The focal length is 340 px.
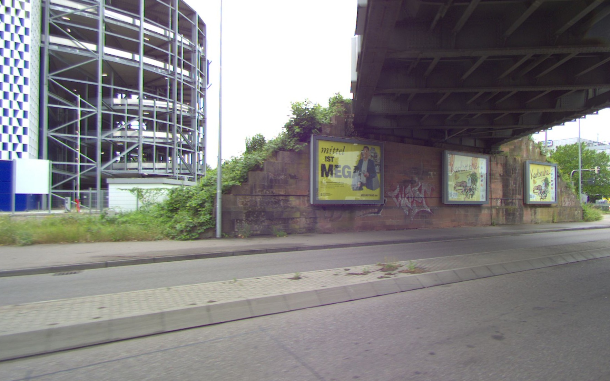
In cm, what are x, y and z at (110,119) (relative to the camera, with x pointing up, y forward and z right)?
(873, 4423, -2488)

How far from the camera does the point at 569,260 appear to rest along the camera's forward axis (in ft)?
26.8

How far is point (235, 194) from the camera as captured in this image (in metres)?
12.8

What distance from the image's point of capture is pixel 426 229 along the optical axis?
654 inches

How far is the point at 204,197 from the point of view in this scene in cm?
1282

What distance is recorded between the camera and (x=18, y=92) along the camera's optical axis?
32.7 meters

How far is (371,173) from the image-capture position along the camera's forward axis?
15729mm

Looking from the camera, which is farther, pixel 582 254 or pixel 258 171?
pixel 258 171

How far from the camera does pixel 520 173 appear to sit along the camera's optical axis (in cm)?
2249

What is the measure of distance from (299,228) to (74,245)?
7623mm

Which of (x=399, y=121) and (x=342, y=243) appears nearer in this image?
(x=342, y=243)

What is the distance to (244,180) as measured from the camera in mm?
13318

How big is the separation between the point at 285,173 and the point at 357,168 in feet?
11.7

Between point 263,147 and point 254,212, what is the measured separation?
2405 mm

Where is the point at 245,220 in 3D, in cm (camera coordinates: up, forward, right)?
(-111, 1292, -224)

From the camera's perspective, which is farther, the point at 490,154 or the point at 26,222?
the point at 490,154

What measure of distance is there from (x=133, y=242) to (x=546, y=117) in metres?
18.4

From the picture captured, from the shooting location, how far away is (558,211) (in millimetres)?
24941

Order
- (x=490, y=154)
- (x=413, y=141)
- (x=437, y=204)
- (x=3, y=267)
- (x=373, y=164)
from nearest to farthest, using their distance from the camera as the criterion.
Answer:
(x=3, y=267)
(x=373, y=164)
(x=437, y=204)
(x=413, y=141)
(x=490, y=154)

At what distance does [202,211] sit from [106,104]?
125 ft

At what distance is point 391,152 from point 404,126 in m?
1.46

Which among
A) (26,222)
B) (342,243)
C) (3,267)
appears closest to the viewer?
(3,267)

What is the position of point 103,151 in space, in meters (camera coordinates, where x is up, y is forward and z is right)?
(5.36, 50.00, -29.07)
